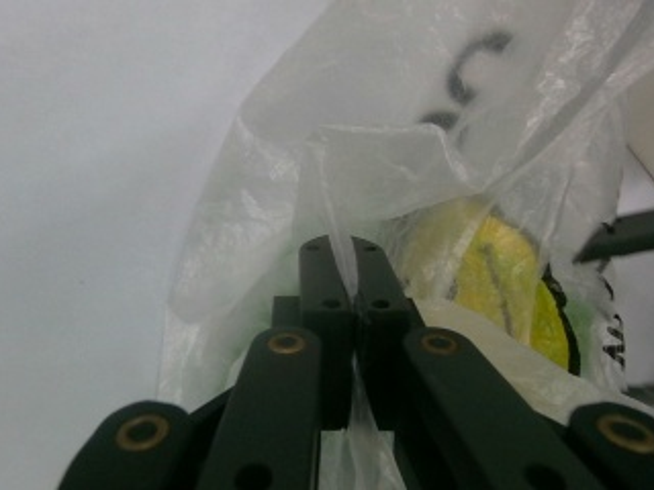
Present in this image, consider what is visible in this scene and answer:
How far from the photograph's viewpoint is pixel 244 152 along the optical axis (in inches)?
7.58

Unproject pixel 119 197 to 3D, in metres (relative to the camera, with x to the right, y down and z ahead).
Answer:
(-0.080, -0.019, 0.166)

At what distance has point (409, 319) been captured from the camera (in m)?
0.082

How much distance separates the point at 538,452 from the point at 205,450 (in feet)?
0.138

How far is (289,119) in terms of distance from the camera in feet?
0.678

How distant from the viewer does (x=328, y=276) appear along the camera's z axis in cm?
9.4

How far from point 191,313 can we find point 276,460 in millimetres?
123

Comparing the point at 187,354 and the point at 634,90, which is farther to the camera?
the point at 634,90

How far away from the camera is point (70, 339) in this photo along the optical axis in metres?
0.143

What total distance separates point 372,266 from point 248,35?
0.170 metres

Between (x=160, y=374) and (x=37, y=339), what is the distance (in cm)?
4.2

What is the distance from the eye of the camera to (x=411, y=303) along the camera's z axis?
0.297ft

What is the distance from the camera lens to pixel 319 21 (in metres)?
0.237

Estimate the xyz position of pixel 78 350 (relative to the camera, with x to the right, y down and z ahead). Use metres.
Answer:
(-0.084, 0.036, 0.144)

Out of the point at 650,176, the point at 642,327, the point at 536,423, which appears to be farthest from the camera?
the point at 650,176

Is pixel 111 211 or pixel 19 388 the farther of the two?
pixel 111 211

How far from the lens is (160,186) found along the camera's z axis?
17.4cm

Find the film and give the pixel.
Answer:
[389,166]
